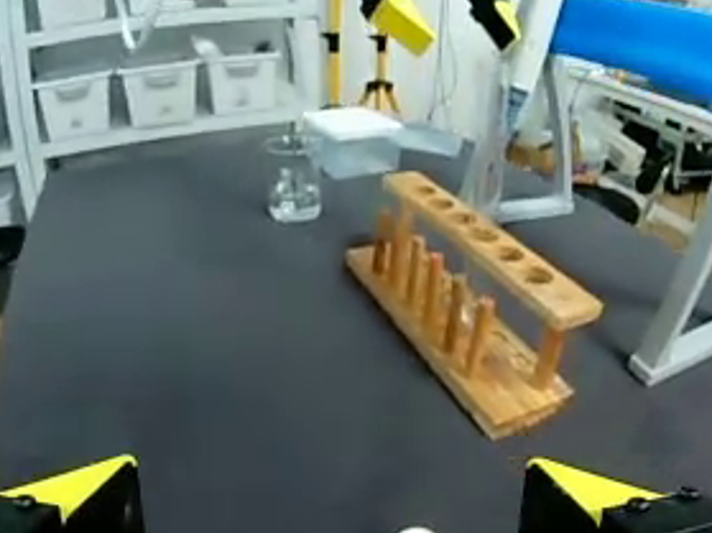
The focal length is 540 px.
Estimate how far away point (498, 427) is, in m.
0.308
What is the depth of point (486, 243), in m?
0.358
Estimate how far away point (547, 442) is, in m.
0.307
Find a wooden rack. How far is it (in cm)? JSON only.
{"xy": [504, 381], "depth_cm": 34.0}
